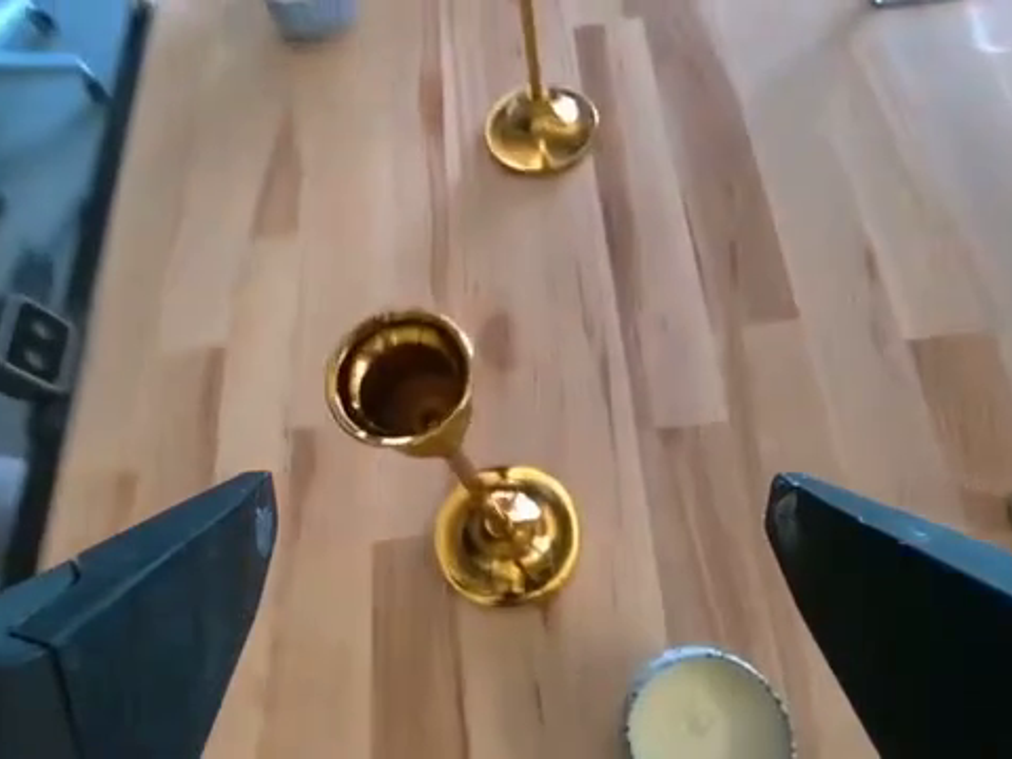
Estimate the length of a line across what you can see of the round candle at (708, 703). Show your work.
Physical size ≈ 5.4 cm
Opposite edges: (629, 703), (781, 703)
Size in pixels = 781 - 629 = 152 px
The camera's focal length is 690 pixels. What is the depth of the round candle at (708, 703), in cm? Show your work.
Depth = focal length · physical size / size in pixels = 690 · 5.4 / 152 = 24.5 cm
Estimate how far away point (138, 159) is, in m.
0.472
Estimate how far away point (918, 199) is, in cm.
35.4
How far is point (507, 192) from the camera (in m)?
0.403
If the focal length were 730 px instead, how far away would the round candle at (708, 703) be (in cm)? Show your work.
Depth = focal length · physical size / size in pixels = 730 · 5.4 / 152 = 25.9 cm
